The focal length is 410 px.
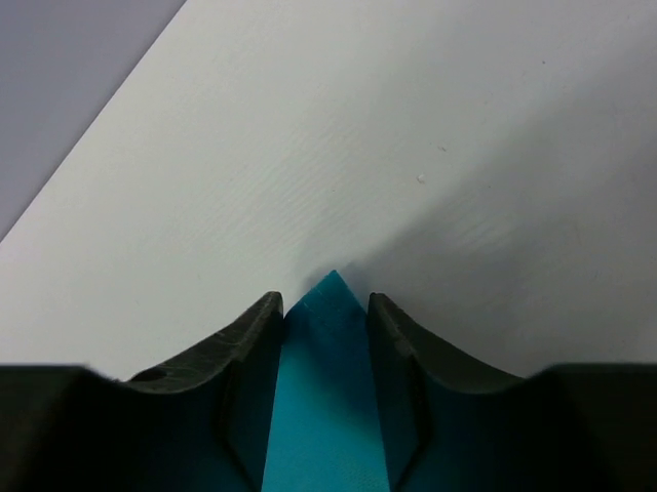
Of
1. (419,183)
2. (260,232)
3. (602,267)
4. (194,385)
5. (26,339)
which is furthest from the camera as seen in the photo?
(26,339)

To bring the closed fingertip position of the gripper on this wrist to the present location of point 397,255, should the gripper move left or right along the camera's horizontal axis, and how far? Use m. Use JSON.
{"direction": "right", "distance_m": 0.029}

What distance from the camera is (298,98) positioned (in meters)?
0.162

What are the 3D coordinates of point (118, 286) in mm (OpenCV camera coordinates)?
(-107, 21, 206)

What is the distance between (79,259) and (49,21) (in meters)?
0.116

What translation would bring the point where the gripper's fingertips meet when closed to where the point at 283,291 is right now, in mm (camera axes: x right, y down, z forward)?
(-14, 0, 16)

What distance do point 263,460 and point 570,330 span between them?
0.323ft

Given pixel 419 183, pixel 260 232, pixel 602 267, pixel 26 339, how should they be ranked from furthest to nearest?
1. pixel 26 339
2. pixel 260 232
3. pixel 419 183
4. pixel 602 267

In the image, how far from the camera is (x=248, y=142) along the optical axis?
0.172m

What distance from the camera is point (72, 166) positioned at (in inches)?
8.69

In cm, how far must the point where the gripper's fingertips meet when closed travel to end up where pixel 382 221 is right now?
3.6

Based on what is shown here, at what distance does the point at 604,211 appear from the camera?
11.9cm

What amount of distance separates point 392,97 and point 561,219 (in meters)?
0.070

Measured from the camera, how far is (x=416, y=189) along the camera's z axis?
0.467 ft

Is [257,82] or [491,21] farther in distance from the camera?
[257,82]

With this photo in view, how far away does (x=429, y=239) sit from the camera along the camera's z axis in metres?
0.140

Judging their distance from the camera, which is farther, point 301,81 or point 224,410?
point 301,81

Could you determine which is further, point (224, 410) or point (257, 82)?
point (257, 82)

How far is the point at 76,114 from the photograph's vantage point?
0.702 feet

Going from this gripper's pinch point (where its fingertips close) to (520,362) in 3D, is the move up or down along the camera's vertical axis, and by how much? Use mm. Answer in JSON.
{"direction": "down", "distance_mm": 19}

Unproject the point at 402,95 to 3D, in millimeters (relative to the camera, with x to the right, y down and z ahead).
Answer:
(27, -53, 144)

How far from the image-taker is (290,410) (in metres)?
0.153

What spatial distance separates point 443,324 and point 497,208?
43mm

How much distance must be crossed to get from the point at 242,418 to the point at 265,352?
2.7 cm

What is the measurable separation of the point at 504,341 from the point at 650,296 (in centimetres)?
4.2

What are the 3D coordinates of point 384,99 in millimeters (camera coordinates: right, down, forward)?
(21, -53, 147)

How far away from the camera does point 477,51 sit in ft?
0.437
